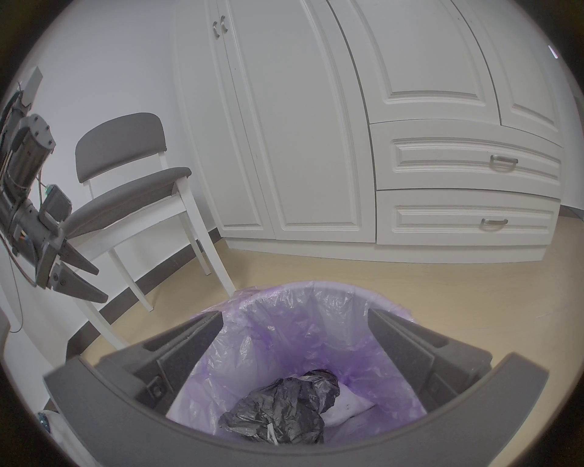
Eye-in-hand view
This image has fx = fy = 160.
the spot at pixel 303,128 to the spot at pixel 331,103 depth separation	69 mm.
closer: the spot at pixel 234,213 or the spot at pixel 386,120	The spot at pixel 386,120.
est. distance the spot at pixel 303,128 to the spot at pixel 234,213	495 mm.
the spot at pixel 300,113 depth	394 mm.
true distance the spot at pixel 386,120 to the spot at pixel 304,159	258 mm.
